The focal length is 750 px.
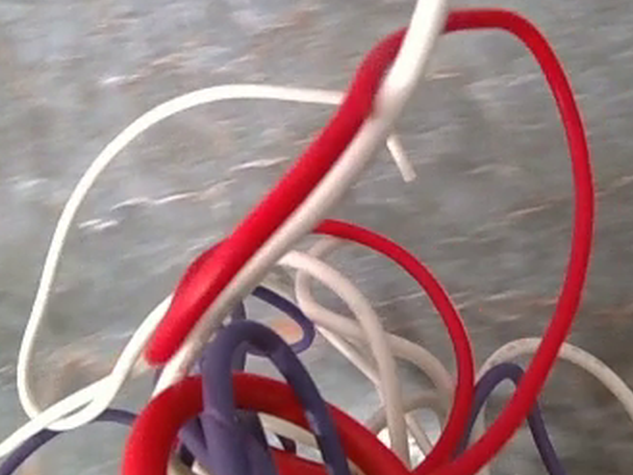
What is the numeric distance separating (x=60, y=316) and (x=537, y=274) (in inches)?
4.64

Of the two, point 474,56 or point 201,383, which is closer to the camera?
point 201,383

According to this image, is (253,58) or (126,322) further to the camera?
(126,322)

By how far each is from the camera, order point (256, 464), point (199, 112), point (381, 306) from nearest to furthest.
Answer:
1. point (256, 464)
2. point (381, 306)
3. point (199, 112)

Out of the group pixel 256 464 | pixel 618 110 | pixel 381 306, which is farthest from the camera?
pixel 381 306

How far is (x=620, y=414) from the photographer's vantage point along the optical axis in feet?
0.34

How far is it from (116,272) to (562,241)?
0.10m

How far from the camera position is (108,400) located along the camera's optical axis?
16.6 cm

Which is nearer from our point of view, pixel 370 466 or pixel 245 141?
pixel 370 466

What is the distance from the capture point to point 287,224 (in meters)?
0.06

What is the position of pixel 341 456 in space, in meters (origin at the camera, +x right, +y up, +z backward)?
(0.002, -0.020, -0.067)

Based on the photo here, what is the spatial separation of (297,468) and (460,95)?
65 mm

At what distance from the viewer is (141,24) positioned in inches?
6.20

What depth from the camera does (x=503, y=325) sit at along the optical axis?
0.11 m

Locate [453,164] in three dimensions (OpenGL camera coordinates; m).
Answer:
(0.021, 0.011, -0.116)

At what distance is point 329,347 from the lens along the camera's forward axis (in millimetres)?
133

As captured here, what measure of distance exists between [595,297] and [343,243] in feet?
0.14

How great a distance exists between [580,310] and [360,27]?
0.06 meters

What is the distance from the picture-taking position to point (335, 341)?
13.1 cm

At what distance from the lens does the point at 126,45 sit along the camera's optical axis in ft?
0.53

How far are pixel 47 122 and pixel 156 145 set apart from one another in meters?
0.04

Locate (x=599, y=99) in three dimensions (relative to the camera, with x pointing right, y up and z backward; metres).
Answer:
(0.039, 0.019, -0.102)

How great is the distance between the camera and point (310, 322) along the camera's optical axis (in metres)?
0.13
